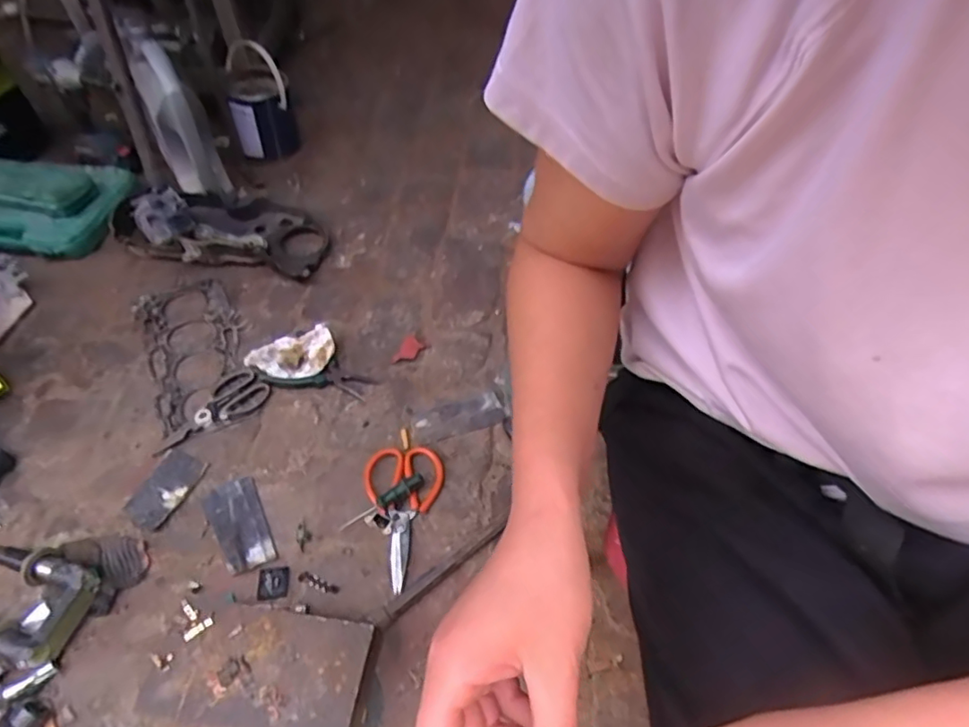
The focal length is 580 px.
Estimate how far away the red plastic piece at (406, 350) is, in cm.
96.3
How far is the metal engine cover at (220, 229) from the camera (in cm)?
110.7
